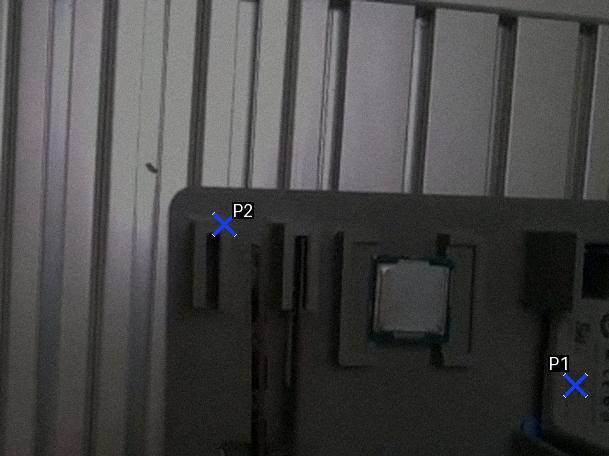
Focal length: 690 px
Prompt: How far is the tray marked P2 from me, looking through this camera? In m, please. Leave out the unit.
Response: 0.273

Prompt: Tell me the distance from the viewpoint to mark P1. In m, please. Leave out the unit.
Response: 0.303

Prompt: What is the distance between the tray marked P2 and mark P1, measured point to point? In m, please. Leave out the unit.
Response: 0.163

